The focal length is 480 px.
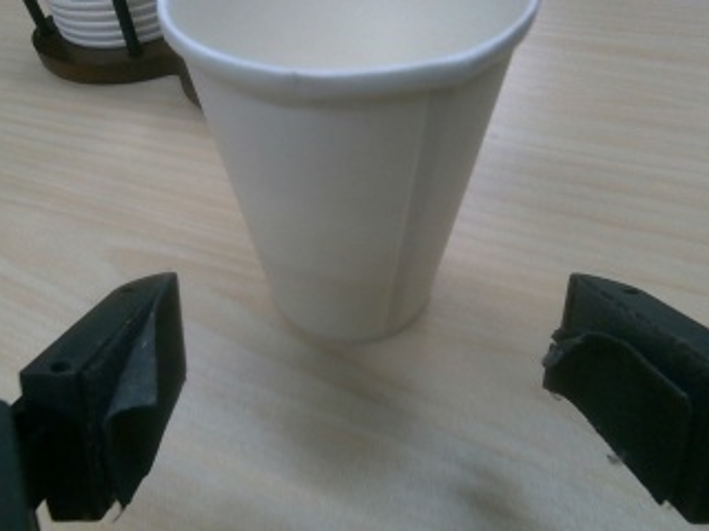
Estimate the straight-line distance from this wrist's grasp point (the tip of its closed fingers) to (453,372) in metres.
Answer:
0.04

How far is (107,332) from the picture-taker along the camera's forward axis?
2.73 inches

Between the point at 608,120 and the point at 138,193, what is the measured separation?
20.0cm

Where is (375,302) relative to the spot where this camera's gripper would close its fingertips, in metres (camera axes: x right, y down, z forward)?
(0.004, 0.003, 0.014)

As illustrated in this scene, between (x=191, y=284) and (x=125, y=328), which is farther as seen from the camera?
(x=191, y=284)

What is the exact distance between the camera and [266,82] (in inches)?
2.89

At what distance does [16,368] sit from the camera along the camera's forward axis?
0.456 ft

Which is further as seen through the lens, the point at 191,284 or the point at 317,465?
the point at 191,284

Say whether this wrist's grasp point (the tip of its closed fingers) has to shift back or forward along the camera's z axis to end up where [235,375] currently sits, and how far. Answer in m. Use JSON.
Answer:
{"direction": "forward", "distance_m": 0.025}

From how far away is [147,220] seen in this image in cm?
17.9

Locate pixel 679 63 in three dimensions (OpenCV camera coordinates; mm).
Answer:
(157, -98, 242)

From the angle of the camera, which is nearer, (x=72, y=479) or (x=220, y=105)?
(x=72, y=479)

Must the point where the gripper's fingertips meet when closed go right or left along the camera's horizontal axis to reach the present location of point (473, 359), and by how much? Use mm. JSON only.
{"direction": "right", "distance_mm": 32}

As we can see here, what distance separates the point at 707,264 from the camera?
162 mm

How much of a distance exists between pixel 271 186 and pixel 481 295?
0.09 m

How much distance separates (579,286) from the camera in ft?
0.30

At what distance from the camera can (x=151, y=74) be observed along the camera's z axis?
24.5 cm

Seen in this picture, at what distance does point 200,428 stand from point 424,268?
74mm

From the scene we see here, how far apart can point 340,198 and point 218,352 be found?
0.07m

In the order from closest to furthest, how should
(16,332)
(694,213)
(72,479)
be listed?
(72,479) → (16,332) → (694,213)

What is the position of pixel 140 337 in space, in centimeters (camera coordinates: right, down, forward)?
(-3.5, 1.2, 7.7)

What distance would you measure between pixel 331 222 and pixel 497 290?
0.255 feet

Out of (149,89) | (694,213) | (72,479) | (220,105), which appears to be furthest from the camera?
(149,89)

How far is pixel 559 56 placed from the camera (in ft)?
0.82

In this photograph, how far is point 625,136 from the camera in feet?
0.68

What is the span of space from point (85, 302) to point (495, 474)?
135mm

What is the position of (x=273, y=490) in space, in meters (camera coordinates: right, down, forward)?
(-0.020, 0.056, 0.118)
